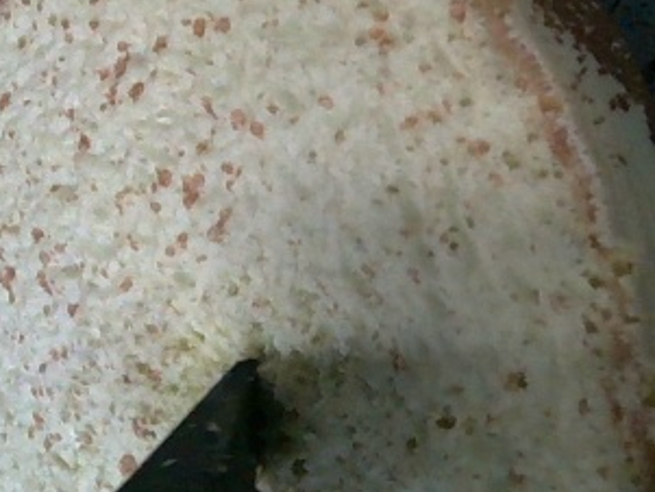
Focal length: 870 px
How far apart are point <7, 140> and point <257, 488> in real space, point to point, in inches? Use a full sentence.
The segment joining point <7, 140> and point <257, 488> has a length of 2.4 in.
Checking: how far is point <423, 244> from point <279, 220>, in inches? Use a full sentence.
Taking depth into account, point <423, 244> and point <279, 220> are 0.7 in apart.
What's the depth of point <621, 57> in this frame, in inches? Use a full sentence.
Measured from the camera, point <621, 57> is 3.1 in away.
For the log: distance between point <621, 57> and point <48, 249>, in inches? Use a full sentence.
The real-world distance between point <621, 57> and point <48, 249> is approximately 3.1 in.
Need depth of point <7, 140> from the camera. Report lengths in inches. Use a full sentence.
The camera is separated from point <7, 140> by 4.7 in.
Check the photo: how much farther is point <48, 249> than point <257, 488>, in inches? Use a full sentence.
The front-to-back separation from point <257, 488> back to point <48, 249> is 1.0 in.
